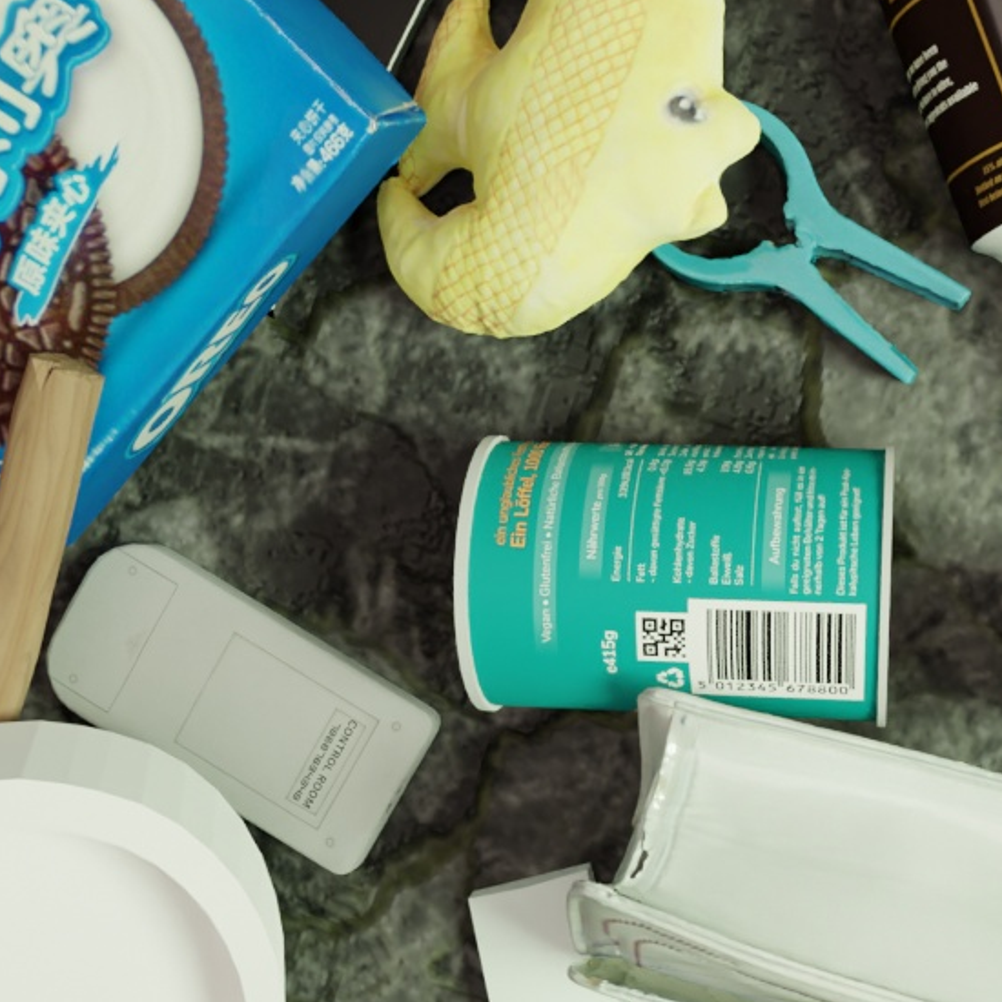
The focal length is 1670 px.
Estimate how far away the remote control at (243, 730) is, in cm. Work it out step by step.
Edge pixels: (69, 602), (398, 800)
True span parallel to the image plane ≈ 15.2 cm
Apparent span = √((398 − 69)² + (800 − 602)²) = 384 px
Distance = focal length × true span / apparent span = 1670 × 15.2 / 384 = 66.1 cm
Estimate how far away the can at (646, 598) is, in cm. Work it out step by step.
Edge pixels: (453, 576), (892, 589)
True span parallel to the image plane ≈ 15.7 cm
Apparent span = √((892 − 453)² + (589 − 576)²) = 439 px
Distance = focal length × true span / apparent span = 1670 × 15.7 / 439 = 59.7 cm
